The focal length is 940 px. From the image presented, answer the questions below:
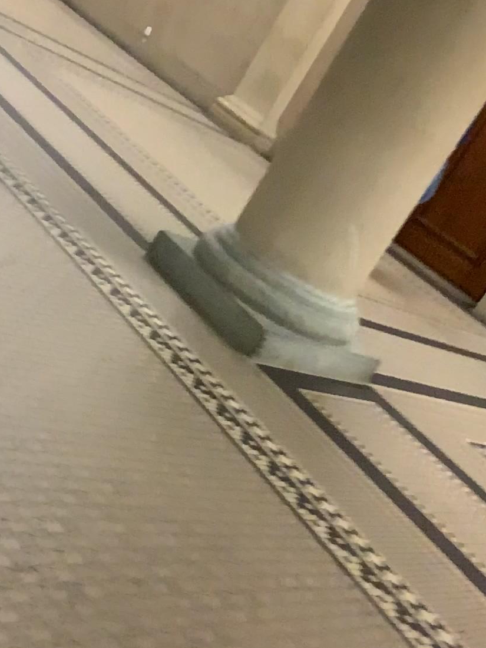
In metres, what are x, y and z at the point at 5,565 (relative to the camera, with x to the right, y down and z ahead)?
(-0.39, 0.39, 1.51)

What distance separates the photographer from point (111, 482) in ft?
6.35

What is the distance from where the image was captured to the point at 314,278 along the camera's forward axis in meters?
3.41

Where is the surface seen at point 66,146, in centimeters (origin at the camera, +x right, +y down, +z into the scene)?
(-80, -81, 424)

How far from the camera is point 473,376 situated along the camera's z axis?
474 cm

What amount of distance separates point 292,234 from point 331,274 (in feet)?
0.69

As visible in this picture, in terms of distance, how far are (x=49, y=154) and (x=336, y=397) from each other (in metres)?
1.65

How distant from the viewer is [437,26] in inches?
122

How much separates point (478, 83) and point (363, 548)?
1.65m

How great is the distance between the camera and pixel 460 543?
271cm

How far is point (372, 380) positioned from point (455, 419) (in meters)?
0.42

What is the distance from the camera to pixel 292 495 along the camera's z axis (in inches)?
93.7

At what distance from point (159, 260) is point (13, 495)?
1870 millimetres

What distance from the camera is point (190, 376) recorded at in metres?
2.69

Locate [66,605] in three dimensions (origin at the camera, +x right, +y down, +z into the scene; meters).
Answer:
(-0.28, 0.46, 1.51)

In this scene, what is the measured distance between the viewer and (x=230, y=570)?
190cm

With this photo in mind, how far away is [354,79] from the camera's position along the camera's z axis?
3254mm
